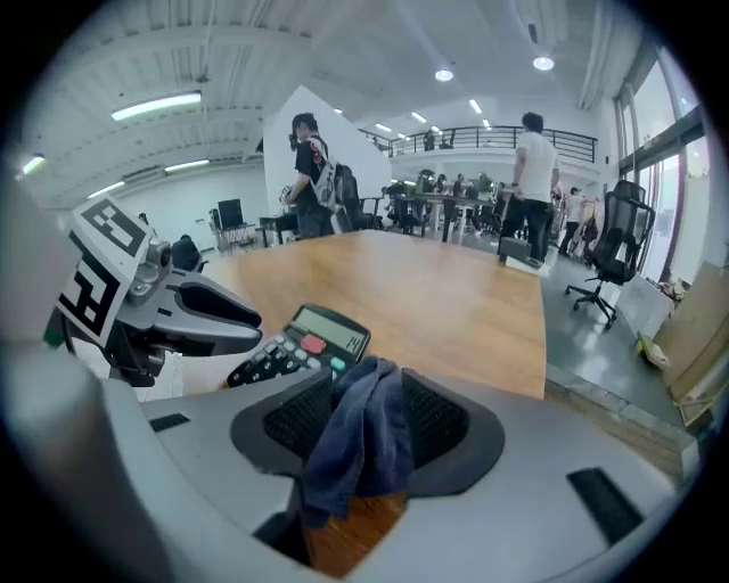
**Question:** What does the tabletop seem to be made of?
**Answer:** It seems to be made of wood or a wood-look material.

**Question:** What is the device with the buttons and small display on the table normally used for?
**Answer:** It is a calculator, used for working out sums.

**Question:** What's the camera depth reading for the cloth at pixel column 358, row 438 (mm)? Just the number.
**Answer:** 117

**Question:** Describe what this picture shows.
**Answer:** A robot gripper holds a dark blue cloth over a table with a calculator on it, with another gripper at the left and people standing in a large, bright workspace behind.

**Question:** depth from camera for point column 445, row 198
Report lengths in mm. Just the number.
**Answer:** 1296

